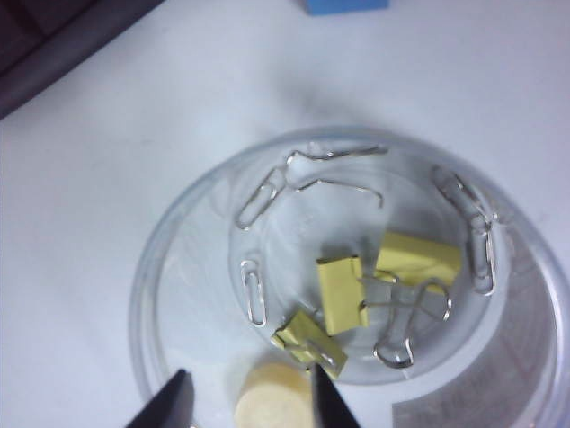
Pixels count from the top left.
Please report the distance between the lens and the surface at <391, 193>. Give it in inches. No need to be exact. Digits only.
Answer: 6
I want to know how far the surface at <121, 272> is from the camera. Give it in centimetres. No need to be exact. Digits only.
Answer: 17
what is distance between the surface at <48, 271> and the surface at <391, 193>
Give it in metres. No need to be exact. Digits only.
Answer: 0.15
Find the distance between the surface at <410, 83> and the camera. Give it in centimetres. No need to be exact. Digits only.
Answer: 13
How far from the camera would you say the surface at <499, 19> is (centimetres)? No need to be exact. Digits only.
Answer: 12
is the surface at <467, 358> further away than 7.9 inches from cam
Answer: No.
